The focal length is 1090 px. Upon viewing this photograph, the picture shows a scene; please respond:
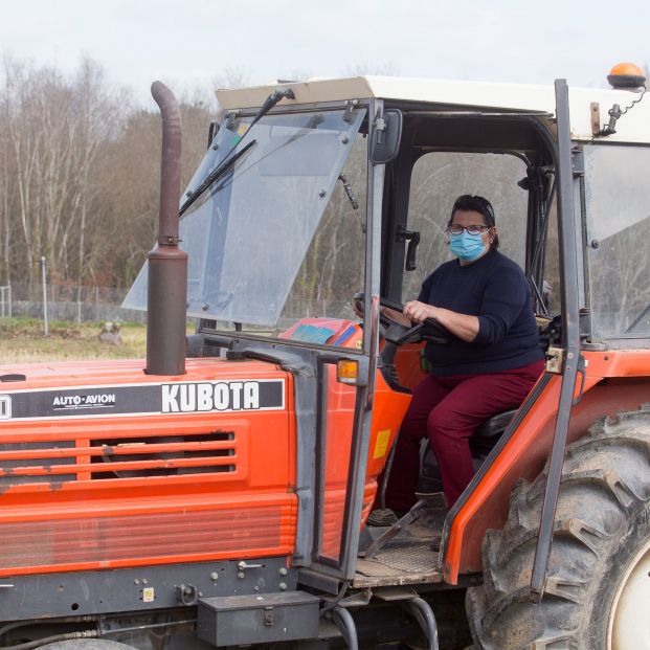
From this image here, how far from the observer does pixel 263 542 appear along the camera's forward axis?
412cm

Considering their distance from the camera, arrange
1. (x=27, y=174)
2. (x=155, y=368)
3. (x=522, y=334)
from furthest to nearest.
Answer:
(x=27, y=174), (x=522, y=334), (x=155, y=368)

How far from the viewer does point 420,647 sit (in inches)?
181

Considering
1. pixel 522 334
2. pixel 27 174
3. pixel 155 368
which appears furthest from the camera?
pixel 27 174

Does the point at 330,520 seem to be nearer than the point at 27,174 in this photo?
Yes

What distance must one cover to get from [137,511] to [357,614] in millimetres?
1127

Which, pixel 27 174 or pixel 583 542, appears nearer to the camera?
pixel 583 542

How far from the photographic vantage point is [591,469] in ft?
13.7

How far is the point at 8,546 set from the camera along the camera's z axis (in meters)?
3.76

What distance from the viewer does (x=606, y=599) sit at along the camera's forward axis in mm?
4129

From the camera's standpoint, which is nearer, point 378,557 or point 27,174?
point 378,557

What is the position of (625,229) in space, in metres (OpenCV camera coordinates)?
(1.23, -0.39, 4.44)

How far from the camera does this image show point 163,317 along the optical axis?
3.91 metres

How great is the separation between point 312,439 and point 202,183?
128 cm

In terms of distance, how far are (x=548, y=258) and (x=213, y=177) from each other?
193 centimetres

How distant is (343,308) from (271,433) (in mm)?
640

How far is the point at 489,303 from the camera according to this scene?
183 inches

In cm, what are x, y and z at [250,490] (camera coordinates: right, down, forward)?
(-28, 62, 409)

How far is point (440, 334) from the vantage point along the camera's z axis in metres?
4.57

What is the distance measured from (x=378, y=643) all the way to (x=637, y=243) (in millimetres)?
2001

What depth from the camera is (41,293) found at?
44.4 m

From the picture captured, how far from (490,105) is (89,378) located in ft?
6.02

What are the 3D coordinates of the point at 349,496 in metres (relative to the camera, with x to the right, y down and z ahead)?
(0.09, 0.64, 4.05)
